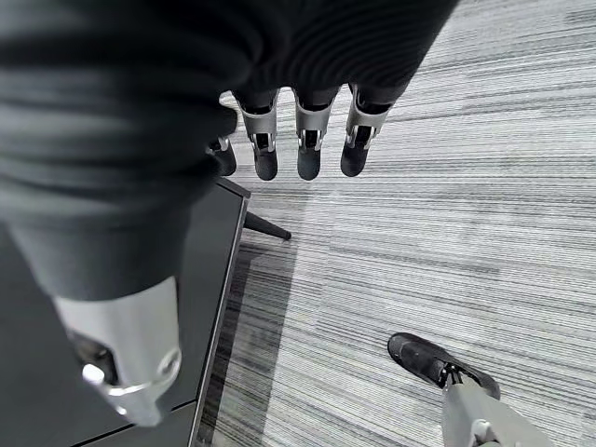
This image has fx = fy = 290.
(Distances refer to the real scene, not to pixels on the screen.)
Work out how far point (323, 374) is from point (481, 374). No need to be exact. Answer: 30 centimetres
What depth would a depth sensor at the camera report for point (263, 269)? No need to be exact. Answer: 79 centimetres
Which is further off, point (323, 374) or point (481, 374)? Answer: point (323, 374)
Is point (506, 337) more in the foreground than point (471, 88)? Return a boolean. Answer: true
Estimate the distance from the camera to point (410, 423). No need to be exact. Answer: 55 centimetres
